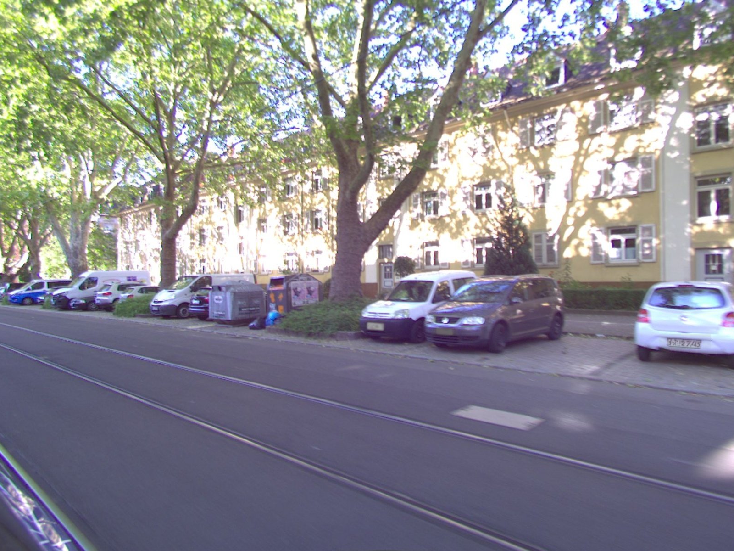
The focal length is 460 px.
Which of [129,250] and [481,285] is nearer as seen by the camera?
[481,285]

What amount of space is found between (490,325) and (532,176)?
15435 millimetres

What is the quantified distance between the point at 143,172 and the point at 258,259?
13.2 meters

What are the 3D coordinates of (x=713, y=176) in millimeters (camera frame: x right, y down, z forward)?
(14333, -3982, 18276)

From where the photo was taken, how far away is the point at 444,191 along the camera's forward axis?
2606cm

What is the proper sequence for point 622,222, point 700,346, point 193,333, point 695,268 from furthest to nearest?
point 622,222, point 695,268, point 193,333, point 700,346

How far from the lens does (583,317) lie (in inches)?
623

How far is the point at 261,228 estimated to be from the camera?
39252 millimetres

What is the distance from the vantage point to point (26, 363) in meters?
9.16

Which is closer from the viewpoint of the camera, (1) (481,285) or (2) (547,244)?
(1) (481,285)

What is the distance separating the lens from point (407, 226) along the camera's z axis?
2790cm

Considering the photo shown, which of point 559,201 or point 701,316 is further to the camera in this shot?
point 559,201

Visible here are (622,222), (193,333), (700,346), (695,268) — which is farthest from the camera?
(622,222)

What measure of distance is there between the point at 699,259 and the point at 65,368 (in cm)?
2112

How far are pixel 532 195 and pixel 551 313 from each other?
13.1 meters

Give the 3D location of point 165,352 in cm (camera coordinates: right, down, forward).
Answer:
(-442, 165, 1031)

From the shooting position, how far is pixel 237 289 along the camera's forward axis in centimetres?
1664

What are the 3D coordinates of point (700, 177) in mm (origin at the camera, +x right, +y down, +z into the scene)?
(14006, -3981, 18559)

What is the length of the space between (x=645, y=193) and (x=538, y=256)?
209 inches

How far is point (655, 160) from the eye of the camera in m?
18.8

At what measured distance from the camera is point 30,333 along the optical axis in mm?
15631

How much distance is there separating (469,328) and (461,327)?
0.20 meters

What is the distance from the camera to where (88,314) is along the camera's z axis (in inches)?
1028
